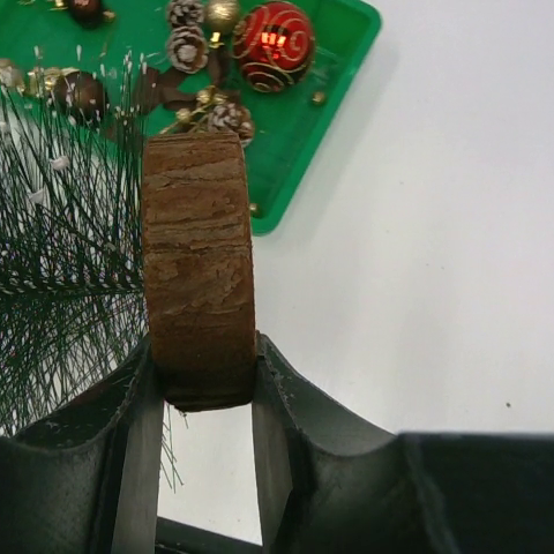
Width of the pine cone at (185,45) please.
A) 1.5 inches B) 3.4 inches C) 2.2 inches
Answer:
A
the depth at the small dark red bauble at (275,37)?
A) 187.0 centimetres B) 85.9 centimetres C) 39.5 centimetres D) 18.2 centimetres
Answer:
C
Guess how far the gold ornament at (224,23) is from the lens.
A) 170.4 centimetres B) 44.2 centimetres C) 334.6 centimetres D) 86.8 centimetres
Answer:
B
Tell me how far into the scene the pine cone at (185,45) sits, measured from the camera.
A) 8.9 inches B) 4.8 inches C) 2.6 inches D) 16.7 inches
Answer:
D
